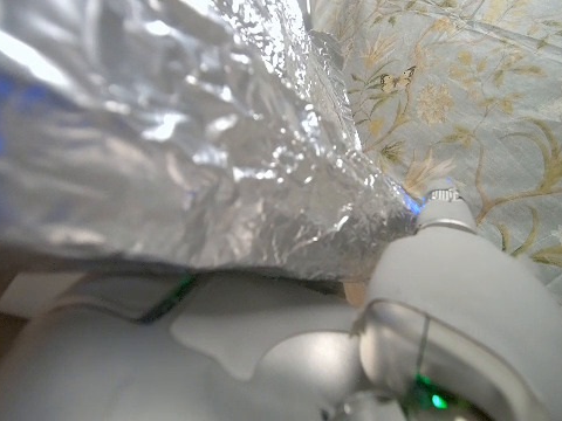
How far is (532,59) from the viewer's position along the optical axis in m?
0.42

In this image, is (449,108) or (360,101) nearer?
(449,108)

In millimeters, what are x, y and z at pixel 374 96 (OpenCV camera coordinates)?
(233, -261, 628)

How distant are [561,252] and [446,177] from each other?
19.7 centimetres

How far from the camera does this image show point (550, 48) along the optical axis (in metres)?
0.41

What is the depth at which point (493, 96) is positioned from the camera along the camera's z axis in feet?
1.45

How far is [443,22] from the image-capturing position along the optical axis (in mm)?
559

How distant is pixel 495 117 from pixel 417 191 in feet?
0.58

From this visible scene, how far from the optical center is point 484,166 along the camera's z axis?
1.380ft

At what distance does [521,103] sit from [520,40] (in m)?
0.13

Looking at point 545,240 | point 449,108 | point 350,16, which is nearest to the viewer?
point 545,240

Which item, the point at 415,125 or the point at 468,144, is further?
the point at 415,125

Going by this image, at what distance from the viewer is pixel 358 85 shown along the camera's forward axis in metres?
0.68

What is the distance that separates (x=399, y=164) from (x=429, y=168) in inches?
2.49

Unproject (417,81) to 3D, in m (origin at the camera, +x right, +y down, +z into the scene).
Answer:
(0.304, -0.266, 0.553)

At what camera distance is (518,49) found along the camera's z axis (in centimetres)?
44.1

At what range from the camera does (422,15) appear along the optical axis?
60.3cm

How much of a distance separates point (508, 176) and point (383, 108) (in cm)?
30.1

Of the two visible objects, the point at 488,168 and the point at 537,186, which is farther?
the point at 488,168

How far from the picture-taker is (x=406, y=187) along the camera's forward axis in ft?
1.66

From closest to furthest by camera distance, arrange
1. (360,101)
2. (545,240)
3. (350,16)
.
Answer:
1. (545,240)
2. (360,101)
3. (350,16)

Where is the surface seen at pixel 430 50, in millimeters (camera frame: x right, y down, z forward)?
(335, -330, 554)

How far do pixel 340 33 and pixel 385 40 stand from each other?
8.04 inches
